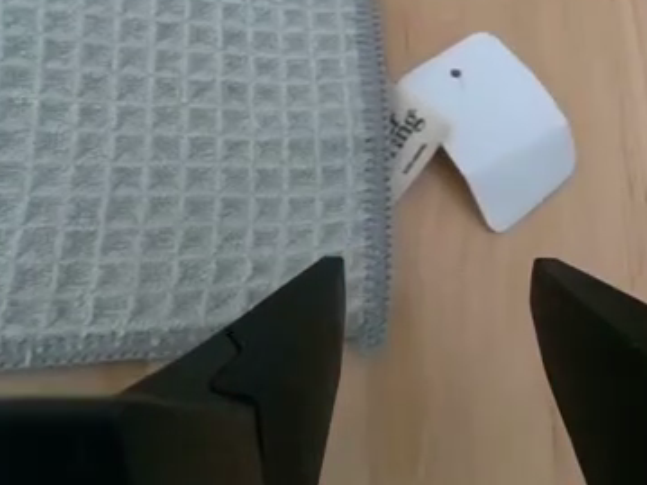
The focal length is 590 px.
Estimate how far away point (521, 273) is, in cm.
14.3
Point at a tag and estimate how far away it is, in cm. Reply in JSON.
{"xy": [492, 128], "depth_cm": 14.6}
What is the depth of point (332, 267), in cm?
10.1
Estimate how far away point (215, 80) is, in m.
0.127
